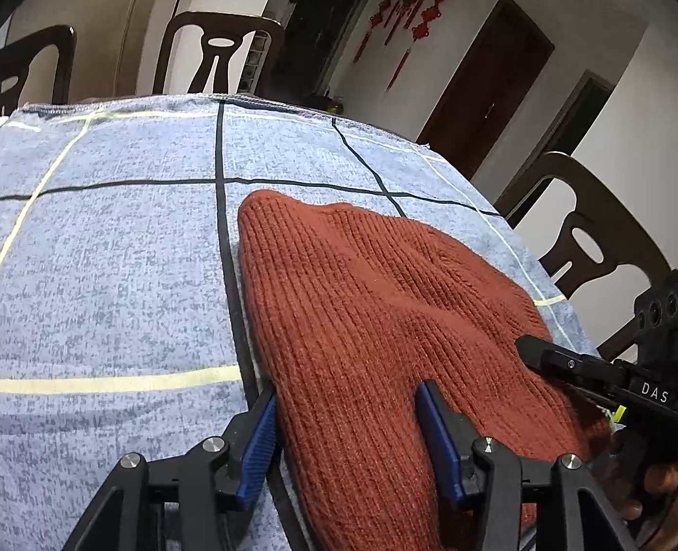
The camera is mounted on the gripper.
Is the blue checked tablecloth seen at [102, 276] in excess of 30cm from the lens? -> No.
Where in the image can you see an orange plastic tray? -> Can't see any orange plastic tray.
